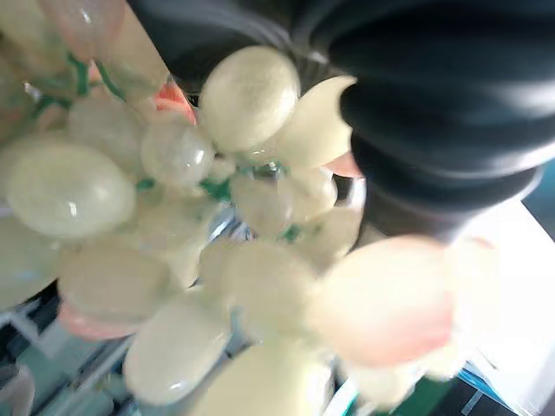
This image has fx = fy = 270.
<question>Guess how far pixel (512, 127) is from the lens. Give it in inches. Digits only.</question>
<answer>1.8</answer>
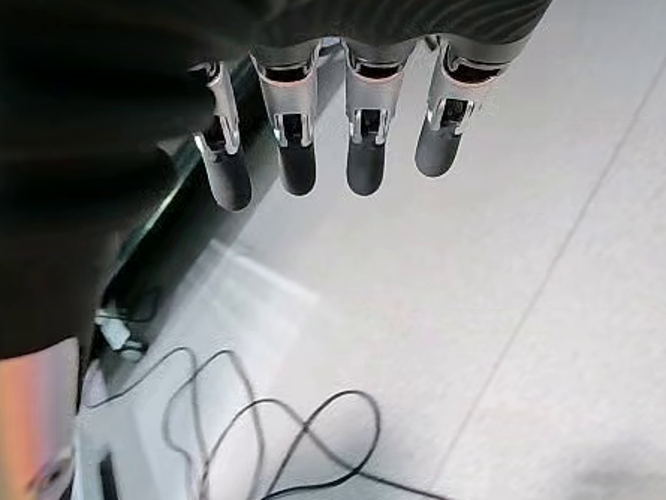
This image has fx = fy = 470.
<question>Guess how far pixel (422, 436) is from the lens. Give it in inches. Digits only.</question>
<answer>24.9</answer>
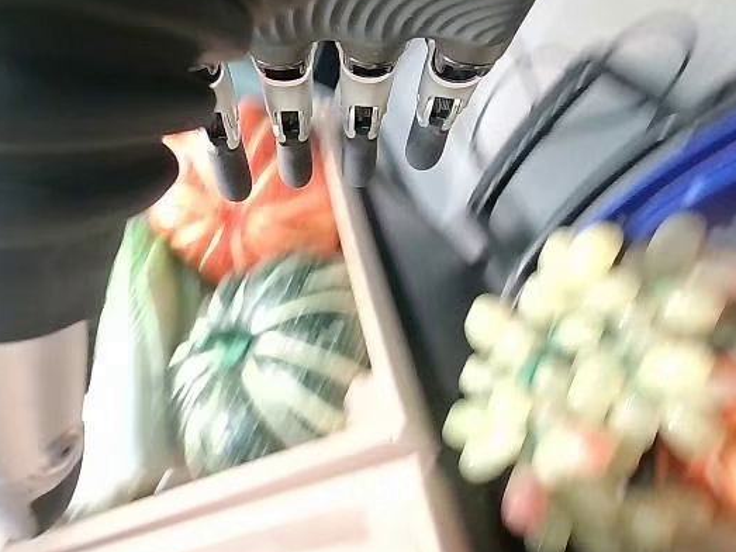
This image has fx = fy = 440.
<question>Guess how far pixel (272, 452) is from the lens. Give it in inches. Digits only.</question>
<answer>12.0</answer>
